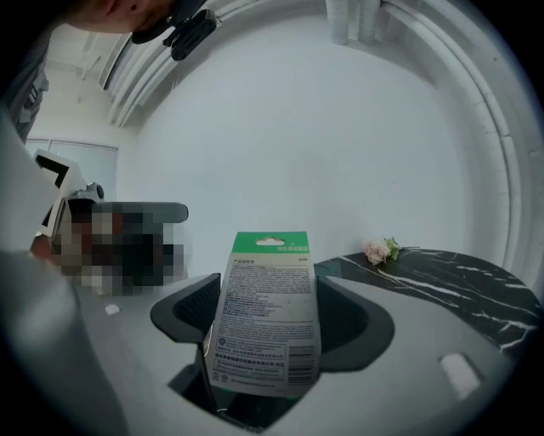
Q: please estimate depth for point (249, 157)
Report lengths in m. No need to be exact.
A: Approximately 0.62 m.
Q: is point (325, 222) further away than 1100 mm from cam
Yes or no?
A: no
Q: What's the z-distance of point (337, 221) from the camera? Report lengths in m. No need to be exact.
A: It's roughly 0.52 m from the lens.
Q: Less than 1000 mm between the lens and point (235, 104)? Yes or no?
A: yes
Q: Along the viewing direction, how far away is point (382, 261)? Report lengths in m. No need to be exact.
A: Depth: 0.34 m.
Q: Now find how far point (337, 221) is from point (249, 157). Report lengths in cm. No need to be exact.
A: Roughly 53 cm in a straight line.
